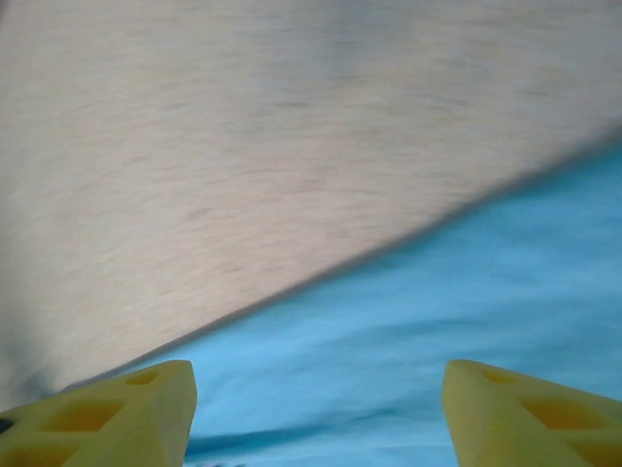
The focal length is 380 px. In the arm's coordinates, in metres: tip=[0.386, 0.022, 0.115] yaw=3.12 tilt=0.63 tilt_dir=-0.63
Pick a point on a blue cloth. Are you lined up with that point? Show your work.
Blue cloth: at (325, 379)
Where the gripper would land if lowered straight down: (429, 288)
Offset right in the picture ~ -0.059 m
Offset up in the picture ~ -0.061 m
Picture right, in the arm's axes = (cos(yaw), sin(yaw)) = (cos(3.12), sin(3.12)) = (-1.000, 0.022)
Picture up, in the arm's axes = (-sin(yaw), cos(yaw)) = (-0.022, -1.000)
Move = offset right * picture right + offset up * picture up = -0.059 * (-1.000, 0.022) + (-0.061) * (-0.022, -1.000) = (0.060, 0.060) m
New position = tip + move = (0.386, 0.022) + (0.060, 0.060) = (0.446, 0.082) m
Distance to move = sqrt(0.060**2 + 0.060**2) = 0.085 m
Lined up (within 0.02 m)? 0.085 >= 0.02, so no
